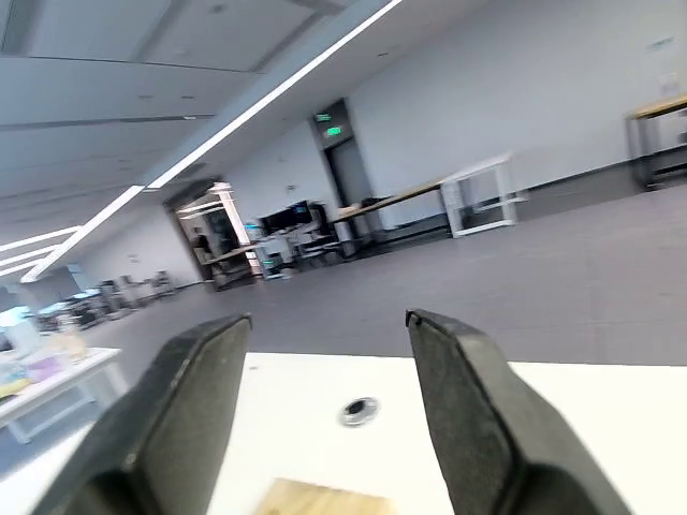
Pick the farther one: the surface at (217, 336) or the surface at (359, 394). Reply in plain English. Answer: Of the surface at (217, 336) and the surface at (359, 394), the more remote from the camera is the surface at (359, 394).
Which would the camera see as farther away: the surface at (177, 443) or the surface at (674, 462)? Reply in plain English. Answer: Measured from the camera, the farther of the surface at (177, 443) and the surface at (674, 462) is the surface at (674, 462).
Under 100 millimeters from the camera, the surface at (457, 368)? Answer: yes
